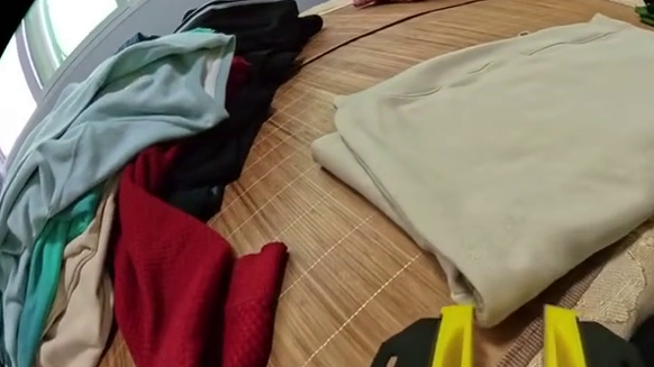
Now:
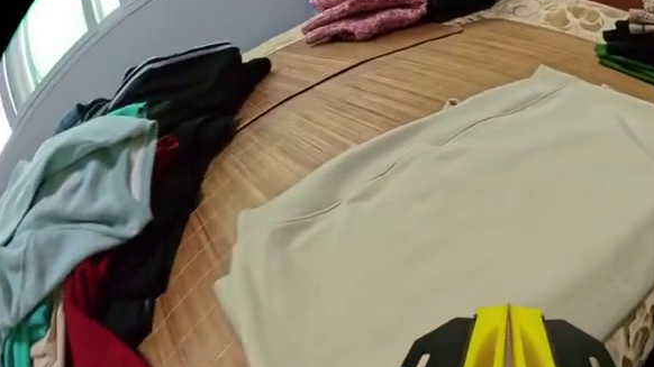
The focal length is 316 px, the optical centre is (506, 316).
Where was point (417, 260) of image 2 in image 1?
[529, 117]
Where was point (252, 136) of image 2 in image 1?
[320, 66]
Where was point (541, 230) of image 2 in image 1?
[630, 107]
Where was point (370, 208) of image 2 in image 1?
[472, 89]
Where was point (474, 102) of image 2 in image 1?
[545, 33]
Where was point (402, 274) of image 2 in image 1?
[517, 124]
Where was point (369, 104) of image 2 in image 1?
[438, 40]
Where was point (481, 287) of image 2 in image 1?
[592, 132]
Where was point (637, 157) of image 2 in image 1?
out of view
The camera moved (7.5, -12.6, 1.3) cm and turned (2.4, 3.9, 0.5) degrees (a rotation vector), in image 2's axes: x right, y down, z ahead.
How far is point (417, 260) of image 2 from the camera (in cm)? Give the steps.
Match in image 1: (529, 117)
Lens distortion: too large to triangulate
Depth by eye ≈ 25.2 cm
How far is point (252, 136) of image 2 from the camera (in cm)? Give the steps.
Match in image 1: (320, 66)
Lens distortion: too large to triangulate
Depth by eye ≈ 40.7 cm
